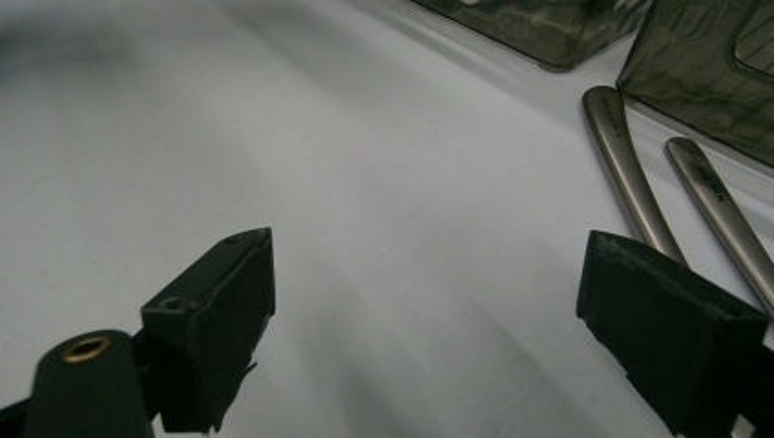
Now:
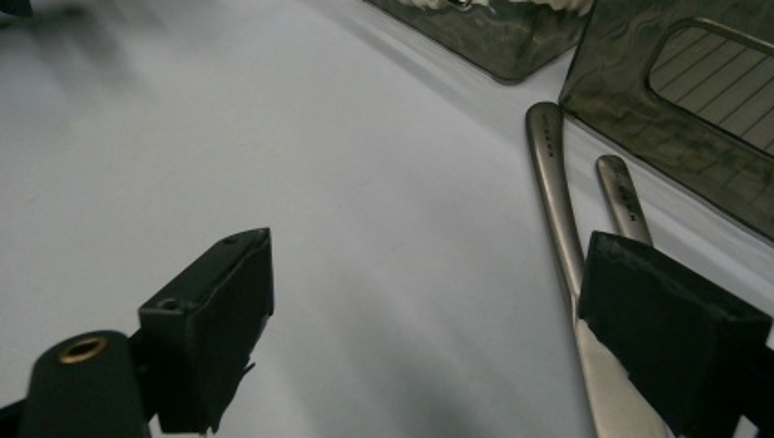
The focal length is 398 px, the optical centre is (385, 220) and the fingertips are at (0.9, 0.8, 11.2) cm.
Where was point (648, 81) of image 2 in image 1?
[734, 48]
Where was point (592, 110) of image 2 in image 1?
[655, 92]
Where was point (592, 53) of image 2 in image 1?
[660, 31]
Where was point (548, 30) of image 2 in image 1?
[601, 17]
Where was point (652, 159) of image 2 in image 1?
[729, 140]
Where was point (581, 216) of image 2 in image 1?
[659, 195]
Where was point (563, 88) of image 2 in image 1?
[622, 71]
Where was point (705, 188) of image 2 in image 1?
out of view
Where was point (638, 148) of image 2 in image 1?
[710, 130]
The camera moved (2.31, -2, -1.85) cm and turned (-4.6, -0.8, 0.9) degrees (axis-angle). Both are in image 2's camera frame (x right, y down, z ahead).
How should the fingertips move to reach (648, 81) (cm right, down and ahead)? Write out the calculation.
Same point in image 1: (734, 48)
Lens distortion: small
Without the rotation = (734, 48) rotated by (4.6, 0.8, -0.9) degrees = (755, 0)
Disparity in x = 755 - 648 = 107 px
Pixels from centre = 755 - 385 = 370 px
Depth = (focal length · move right - pixels from centre · move ahead) / disparity = (398 · 2.31 - 370 · (-1.85)) / 107 = (919.38 - (-684.5)) / 107 = 1603.88 / 107 = 15.0 cm
Right of the camera ≈ 10.1 cm
Down from the camera ≈ -5.3 cm
Offset = (right, down, depth) - fingertips = (10.1, -5.3, 15.0) - (0.9, 0.8, 11.2) = (9.2, -6.1, 3.8) cm
Between the fingers? no
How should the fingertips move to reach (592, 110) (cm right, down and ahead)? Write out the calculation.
Same point in image 1: (655, 92)
Lens distortion: small
Without the rotation = (655, 92) rotated by (4.6, 0.8, -0.9) degrees = (669, 50)
Disparity in x = 669 - 592 = 77 px
Pixels from centre = 669 - 385 = 284 px
Depth = (focal length · move right - pixels from centre · move ahead) / disparity = (398 · 2.31 - 284 · (-1.85)) / 77 = (919.38 - (-525.4)) / 77 = 1444.78 / 77 = 18.8 cm
Right of the camera = (x - centre x) · depth / focal length = (592 - 385) · 18.8 / 398 = 9.8 cm
Down from the camera = (y - centre y) · depth / focal length = (110 - 220) · 18.8 / 398 = -5.2 cm
Offset = (right, down, depth) - fingertips = (9.8, -5.2, 18.8) - (0.9, 0.8, 11.2) = (8.9, -6.0, 7.6) cm
Between the fingers? no
